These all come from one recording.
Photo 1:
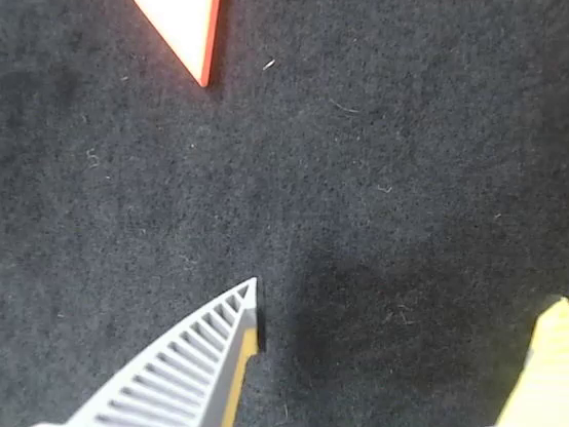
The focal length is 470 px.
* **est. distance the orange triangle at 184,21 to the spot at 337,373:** 11.9 centimetres
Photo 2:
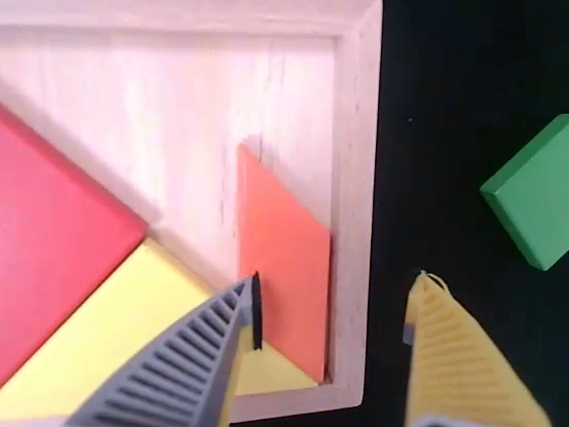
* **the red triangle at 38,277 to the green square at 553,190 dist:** 15.0 centimetres
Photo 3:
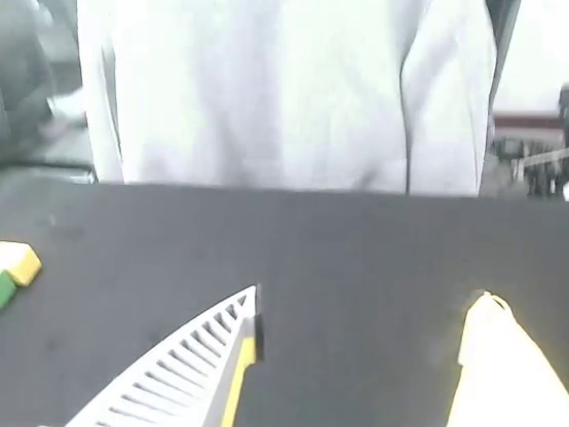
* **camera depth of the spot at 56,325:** 46.4 centimetres
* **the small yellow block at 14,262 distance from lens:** 49.4 centimetres
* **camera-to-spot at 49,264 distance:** 53.0 centimetres
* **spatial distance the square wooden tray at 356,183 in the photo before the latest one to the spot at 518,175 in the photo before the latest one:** 4.8 centimetres
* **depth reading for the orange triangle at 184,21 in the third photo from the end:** 14.9 centimetres
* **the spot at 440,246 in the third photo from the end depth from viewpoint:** 13.9 centimetres
